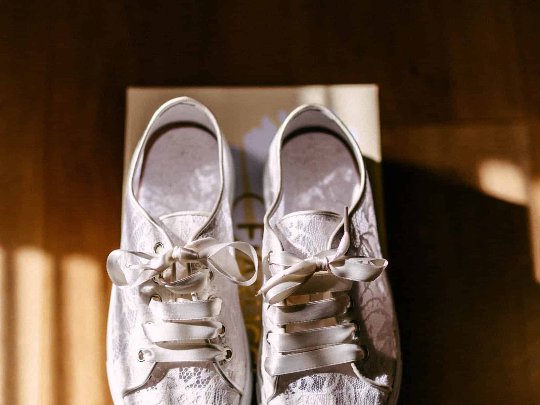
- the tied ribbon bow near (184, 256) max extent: 3.9 inches
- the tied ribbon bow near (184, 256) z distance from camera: 22.7 inches
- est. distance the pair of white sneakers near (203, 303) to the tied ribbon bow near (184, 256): 1.4 inches
